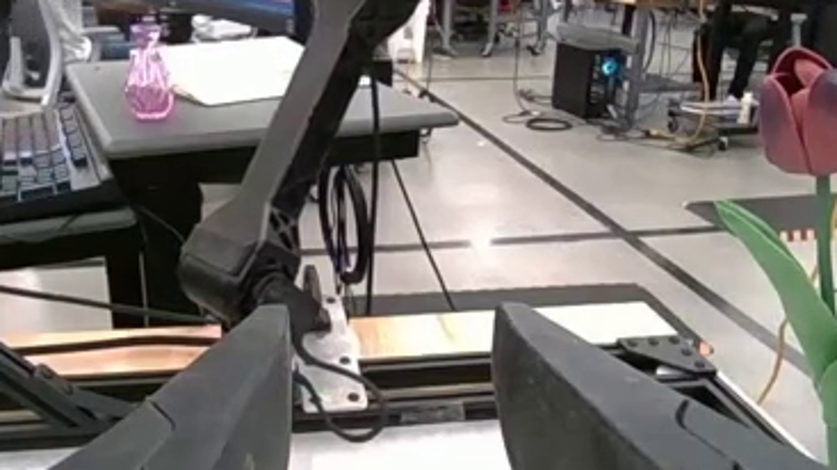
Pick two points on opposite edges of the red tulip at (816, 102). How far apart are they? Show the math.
True span ~ 4.3 cm
Opposite edges: (816, 53), (816, 174)
Apparent span = 174 - 53 = 121 px
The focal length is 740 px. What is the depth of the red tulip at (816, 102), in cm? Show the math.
Distance from the camera = focal length * true span / apparent span = 740 * 4.3 / 121 = 26.3 cm
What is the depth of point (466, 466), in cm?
53.9
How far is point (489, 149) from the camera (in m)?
4.527
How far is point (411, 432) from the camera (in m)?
0.577
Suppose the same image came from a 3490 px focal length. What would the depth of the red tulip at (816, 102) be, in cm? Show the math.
Distance from the camera = focal length * true span / apparent span = 3490 * 4.3 / 121 = 124.0 cm
